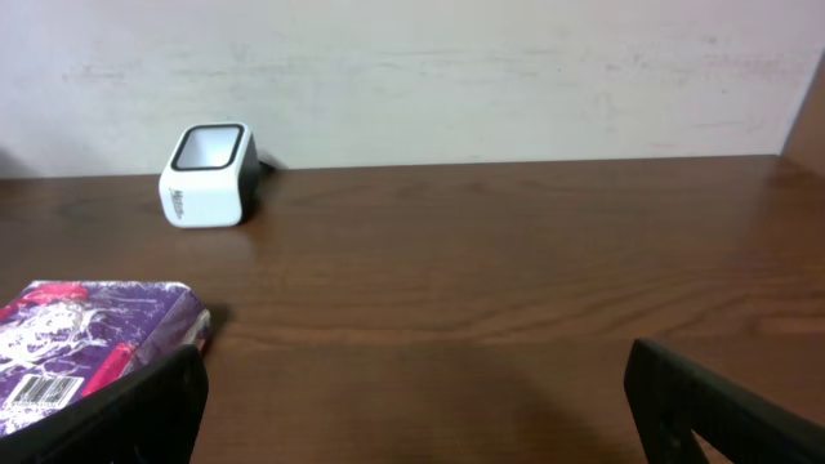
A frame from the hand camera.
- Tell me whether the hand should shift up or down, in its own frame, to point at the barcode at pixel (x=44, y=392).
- down
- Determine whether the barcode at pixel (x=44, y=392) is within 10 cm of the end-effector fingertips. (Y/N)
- N
